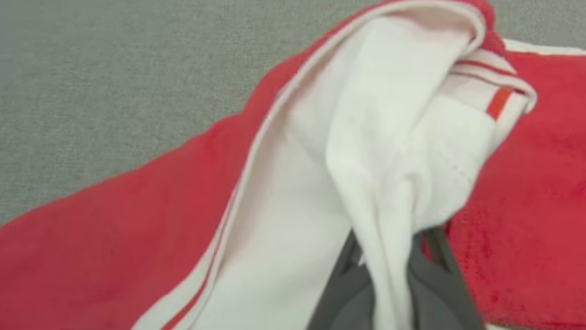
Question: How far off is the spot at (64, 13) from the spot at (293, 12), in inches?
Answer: 6.5 in

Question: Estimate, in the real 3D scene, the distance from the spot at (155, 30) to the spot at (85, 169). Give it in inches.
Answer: 4.2 in

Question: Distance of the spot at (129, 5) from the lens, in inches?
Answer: 13.0 in

